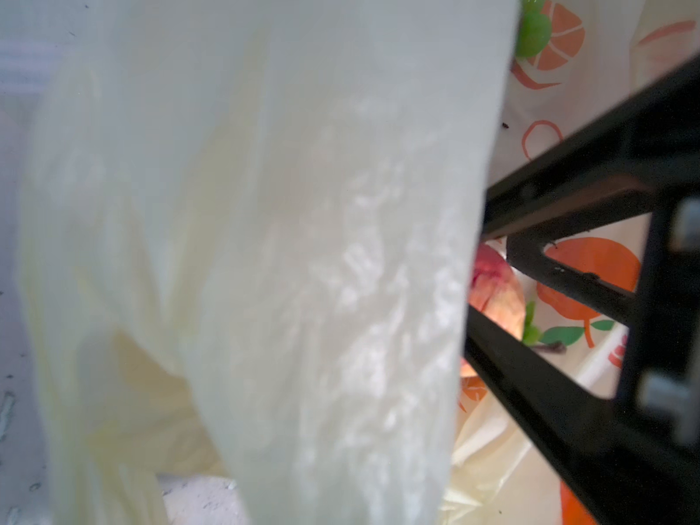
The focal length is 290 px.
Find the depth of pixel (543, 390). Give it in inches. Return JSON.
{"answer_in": 2.6}
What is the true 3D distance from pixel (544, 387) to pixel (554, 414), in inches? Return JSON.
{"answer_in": 0.3}
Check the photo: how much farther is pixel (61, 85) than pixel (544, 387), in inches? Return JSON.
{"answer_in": 2.0}
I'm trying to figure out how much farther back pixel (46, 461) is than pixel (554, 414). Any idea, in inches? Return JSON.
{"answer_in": 1.7}
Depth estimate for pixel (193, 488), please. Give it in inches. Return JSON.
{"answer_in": 4.5}
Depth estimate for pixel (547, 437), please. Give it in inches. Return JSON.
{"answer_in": 2.4}
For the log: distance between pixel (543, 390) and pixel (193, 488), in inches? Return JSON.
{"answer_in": 5.0}
